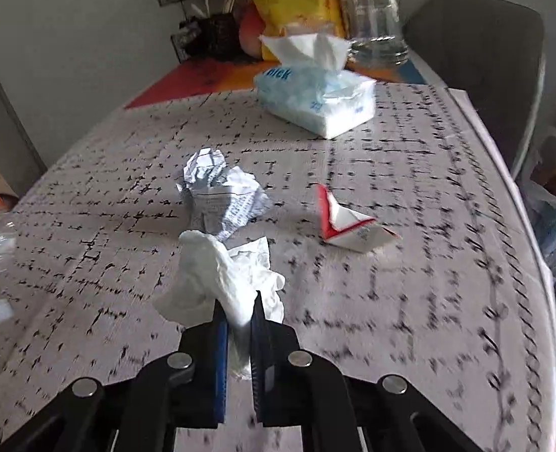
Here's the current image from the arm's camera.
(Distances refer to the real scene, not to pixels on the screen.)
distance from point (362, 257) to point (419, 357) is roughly 8.6 centimetres
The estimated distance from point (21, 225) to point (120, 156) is 18.5 centimetres.
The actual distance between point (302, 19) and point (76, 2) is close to 94.4 centimetres.
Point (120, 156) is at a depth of 40.9 centimetres.
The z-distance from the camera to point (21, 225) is 33.2 centimetres.
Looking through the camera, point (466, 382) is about 14.3 centimetres away.
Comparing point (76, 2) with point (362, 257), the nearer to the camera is point (362, 257).
